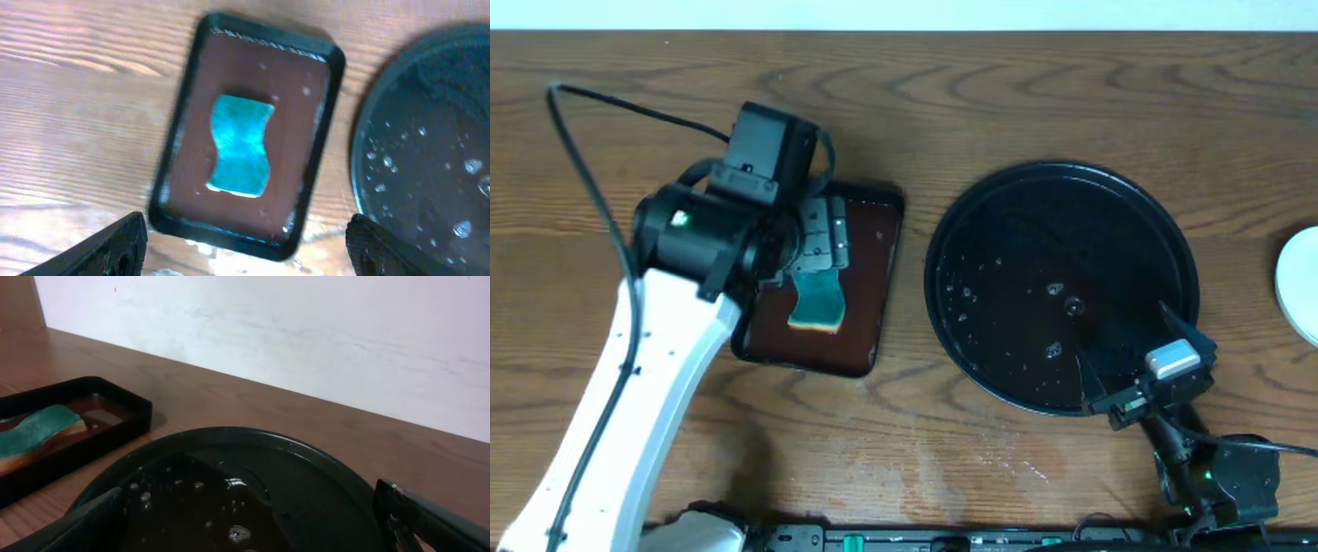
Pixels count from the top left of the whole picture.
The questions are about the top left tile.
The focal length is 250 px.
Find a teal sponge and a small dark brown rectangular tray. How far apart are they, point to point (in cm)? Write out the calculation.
Teal sponge: pixel (241, 146), depth ≈ 30.4 cm
Small dark brown rectangular tray: pixel (311, 153), depth ≈ 32.9 cm
Difference across the image ≈ 9.2 cm
Depth difference = 32.9 − 30.4 = 2.5 cm
Distance = √(difference across the image² + depth difference²) = √(9.2² + 2.5²) = 9.5 cm
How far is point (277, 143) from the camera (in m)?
0.330
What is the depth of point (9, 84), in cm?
32.4
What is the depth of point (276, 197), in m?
0.330
